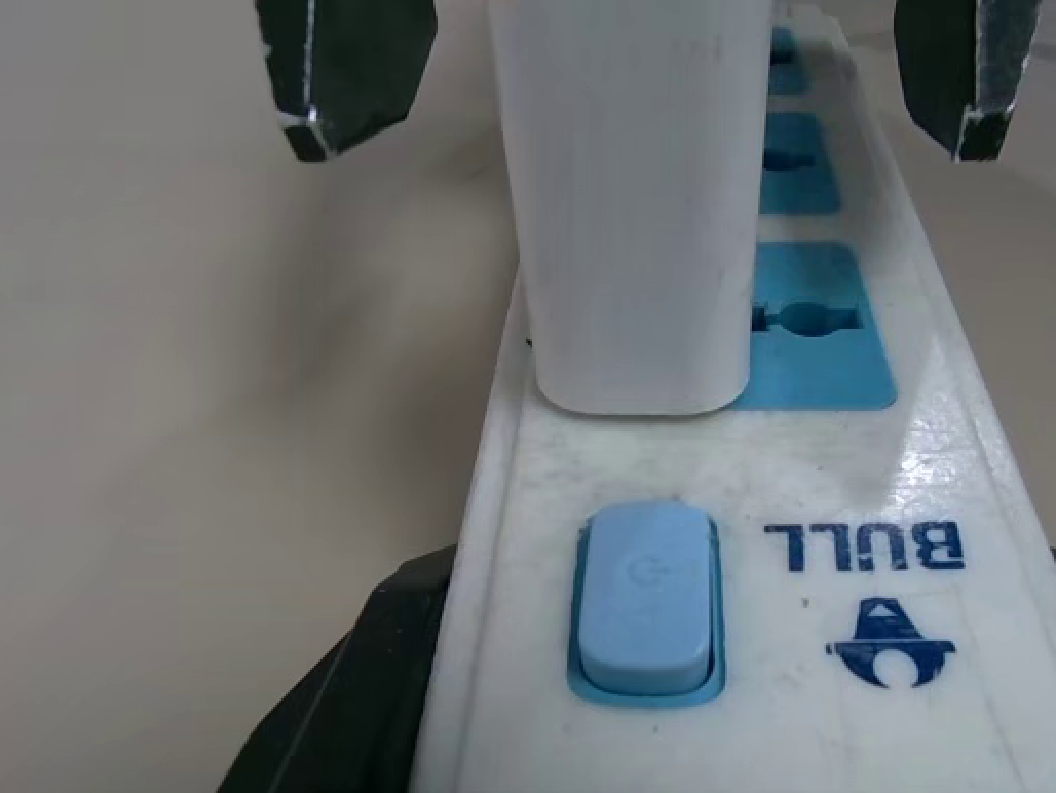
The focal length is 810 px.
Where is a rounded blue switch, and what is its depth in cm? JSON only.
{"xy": [644, 635], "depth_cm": 6.7}
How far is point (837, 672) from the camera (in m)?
0.068
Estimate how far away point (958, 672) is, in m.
0.068
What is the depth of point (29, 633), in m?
0.113
